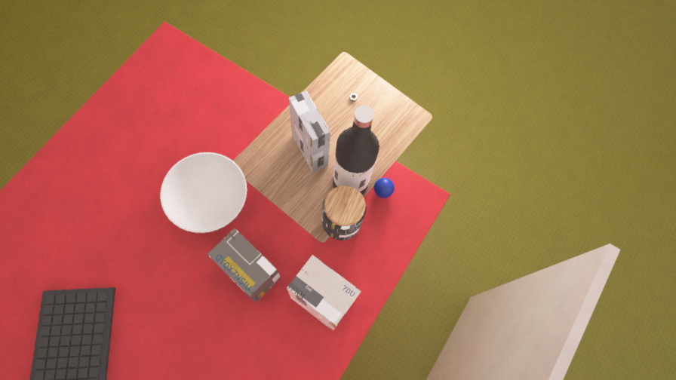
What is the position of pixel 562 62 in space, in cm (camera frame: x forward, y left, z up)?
(191.2, -90.9, 51.8)

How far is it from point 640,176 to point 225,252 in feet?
5.30

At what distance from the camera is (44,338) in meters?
0.86

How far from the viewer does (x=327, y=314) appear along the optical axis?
0.77 metres

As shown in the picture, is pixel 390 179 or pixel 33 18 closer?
pixel 390 179

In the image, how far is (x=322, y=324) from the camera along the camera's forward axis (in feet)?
2.97

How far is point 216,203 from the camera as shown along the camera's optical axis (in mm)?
972

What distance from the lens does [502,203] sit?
5.564 ft

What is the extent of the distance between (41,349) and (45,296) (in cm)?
9.5

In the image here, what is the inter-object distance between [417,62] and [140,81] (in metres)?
1.15

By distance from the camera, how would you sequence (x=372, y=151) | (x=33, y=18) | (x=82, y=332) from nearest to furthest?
(x=372, y=151) → (x=82, y=332) → (x=33, y=18)

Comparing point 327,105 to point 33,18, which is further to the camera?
point 33,18

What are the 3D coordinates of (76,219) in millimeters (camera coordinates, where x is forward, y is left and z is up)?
(952, 527, -60)

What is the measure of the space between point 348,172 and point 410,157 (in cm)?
92.3

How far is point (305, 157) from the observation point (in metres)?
1.01

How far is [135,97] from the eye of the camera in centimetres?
104.9

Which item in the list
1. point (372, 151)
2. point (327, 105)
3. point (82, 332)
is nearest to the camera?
point (372, 151)

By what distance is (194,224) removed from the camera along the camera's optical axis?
94.3 cm

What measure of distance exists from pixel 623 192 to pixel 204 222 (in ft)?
5.02

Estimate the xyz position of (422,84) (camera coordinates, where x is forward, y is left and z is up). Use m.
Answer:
(1.846, -0.329, 0.411)

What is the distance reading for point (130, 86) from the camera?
105.8cm

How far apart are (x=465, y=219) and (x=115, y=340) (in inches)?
46.62

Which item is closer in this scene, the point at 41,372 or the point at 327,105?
the point at 41,372
